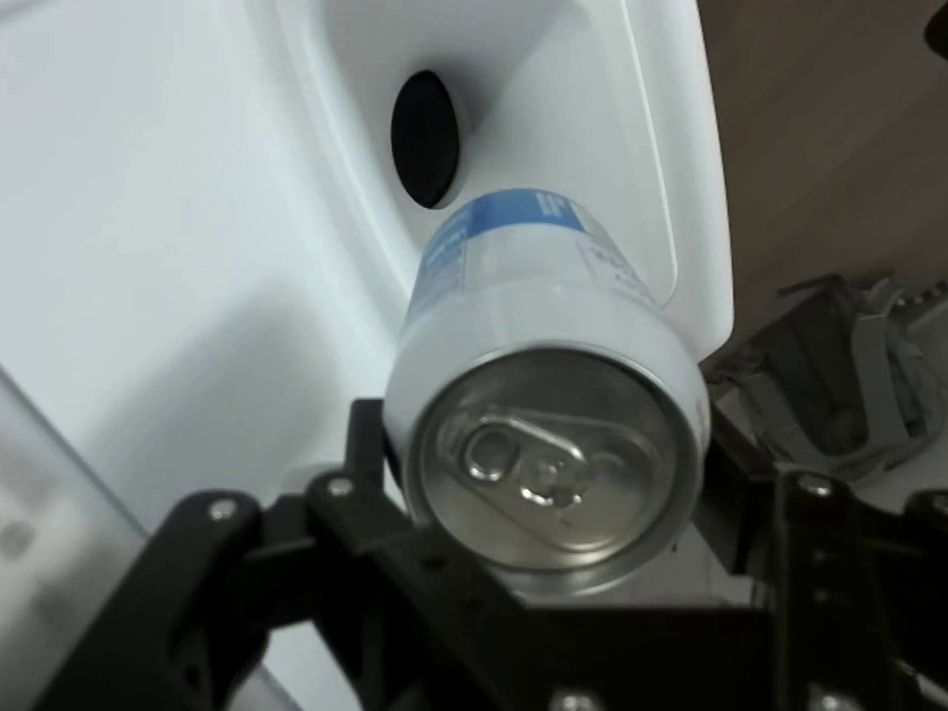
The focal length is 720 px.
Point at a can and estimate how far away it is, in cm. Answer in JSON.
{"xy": [546, 411], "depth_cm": 14.1}
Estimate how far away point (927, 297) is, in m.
1.76
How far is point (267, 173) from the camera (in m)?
0.29
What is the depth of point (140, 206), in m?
0.24
